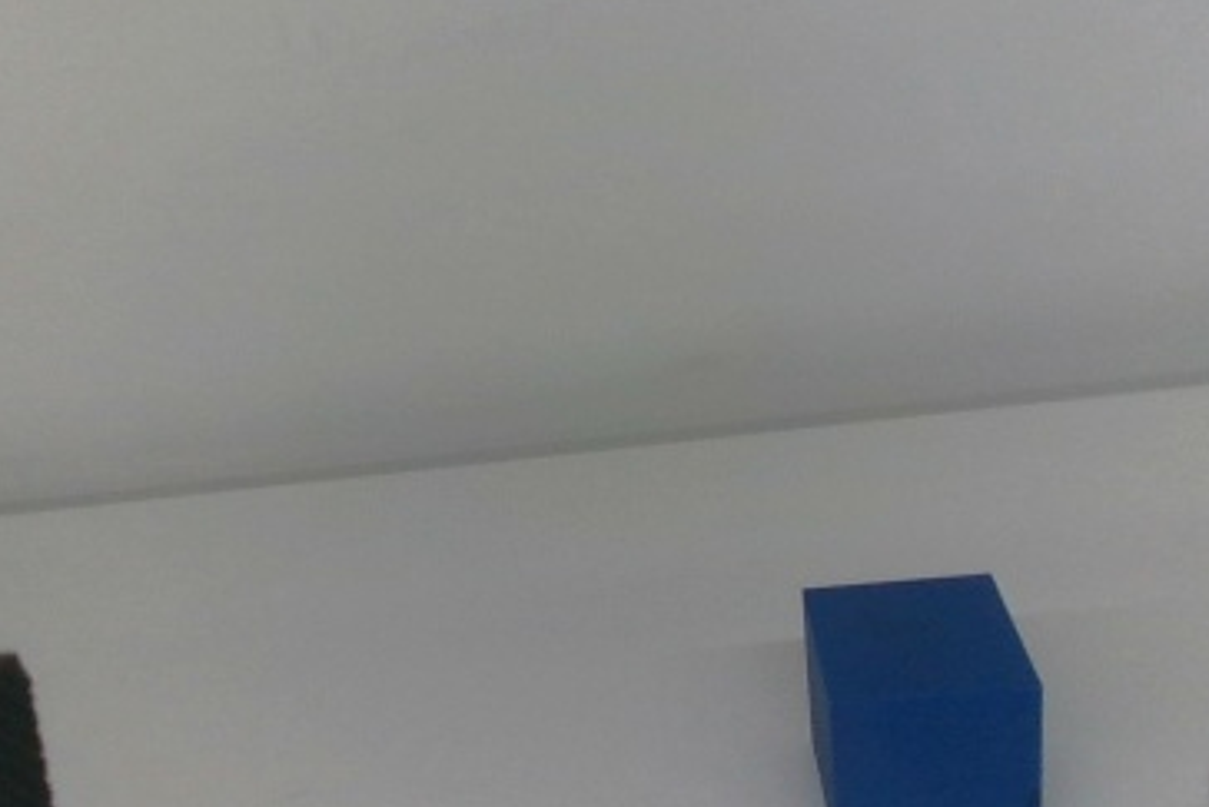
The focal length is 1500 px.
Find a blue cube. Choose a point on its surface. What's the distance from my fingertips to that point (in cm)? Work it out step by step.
Where the fingertips would meet: pixel (635, 737), depth ≈ 11.9 cm
Blue cube: pixel (925, 722), depth ≈ 35.3 cm
Forward = object depth - fingertip depth = 35.3 - 11.9 = 23.4 cm
Right of the fingertips ≈ 7.5 cm
Down from the fingertips ≈ 5.3 cm
Straight-line distance = √(forward² + right² + down²) = √(23.4² + 7.5² + 5.3²) = 25.1 cm
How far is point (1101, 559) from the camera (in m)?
0.488
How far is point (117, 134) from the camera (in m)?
0.590
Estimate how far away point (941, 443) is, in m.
0.574
